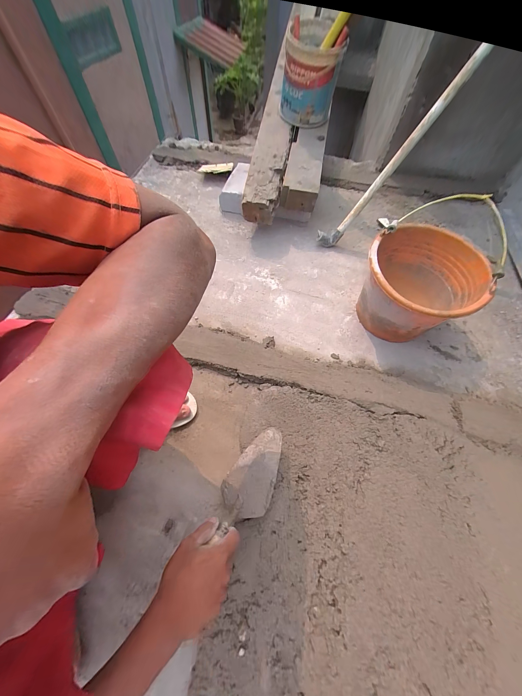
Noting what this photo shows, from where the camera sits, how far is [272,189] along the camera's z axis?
792mm

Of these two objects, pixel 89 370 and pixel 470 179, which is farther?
pixel 470 179

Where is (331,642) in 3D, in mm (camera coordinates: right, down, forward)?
(107, 449, 371)

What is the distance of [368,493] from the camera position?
47.3 cm

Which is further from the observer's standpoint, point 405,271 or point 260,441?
point 405,271

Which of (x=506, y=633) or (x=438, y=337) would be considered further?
(x=438, y=337)

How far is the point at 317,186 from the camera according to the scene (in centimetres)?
77.1

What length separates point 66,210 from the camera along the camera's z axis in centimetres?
15.8

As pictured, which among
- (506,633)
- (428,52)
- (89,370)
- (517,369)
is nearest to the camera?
(89,370)

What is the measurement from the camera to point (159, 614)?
0.275 m

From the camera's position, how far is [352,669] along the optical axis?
35.3cm

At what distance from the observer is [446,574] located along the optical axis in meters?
0.408

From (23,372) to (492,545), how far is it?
696mm

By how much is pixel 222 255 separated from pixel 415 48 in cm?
118.3

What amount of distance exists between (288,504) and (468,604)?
307mm

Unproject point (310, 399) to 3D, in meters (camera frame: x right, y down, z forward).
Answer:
(0.112, 0.118, 0.555)

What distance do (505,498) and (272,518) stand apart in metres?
0.452

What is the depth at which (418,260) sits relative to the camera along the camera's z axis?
2.208 feet

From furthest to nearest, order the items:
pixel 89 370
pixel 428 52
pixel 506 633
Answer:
pixel 428 52, pixel 506 633, pixel 89 370

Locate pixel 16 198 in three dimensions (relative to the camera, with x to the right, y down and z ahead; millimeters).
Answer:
(-142, -86, 141)

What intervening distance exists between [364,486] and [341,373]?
9.33 inches

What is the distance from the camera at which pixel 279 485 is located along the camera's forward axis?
0.480m

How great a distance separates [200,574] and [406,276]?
0.804m
